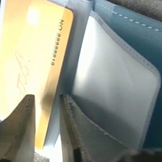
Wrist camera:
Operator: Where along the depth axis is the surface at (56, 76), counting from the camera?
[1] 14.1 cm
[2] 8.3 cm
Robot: 1
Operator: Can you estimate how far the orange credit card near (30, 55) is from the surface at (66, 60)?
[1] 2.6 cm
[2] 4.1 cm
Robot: 1
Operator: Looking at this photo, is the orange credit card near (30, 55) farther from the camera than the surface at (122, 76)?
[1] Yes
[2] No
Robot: 1
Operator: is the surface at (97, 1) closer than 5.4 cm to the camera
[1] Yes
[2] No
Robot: 2
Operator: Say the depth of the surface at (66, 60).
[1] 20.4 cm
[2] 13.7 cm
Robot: 2
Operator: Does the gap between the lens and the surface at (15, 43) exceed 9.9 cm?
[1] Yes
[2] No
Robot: 1
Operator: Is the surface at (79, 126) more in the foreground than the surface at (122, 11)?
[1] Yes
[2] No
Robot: 1
